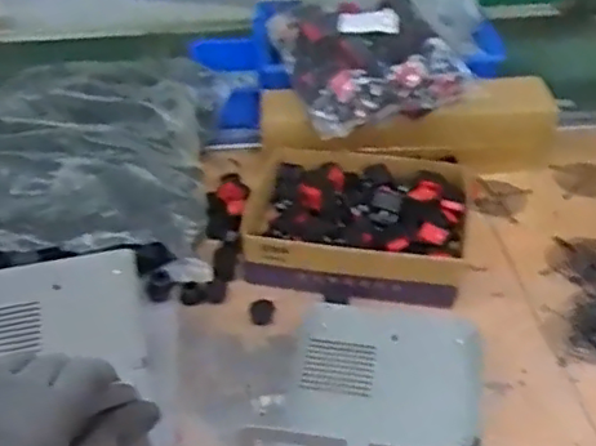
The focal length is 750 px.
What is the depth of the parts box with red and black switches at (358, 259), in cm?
77.2
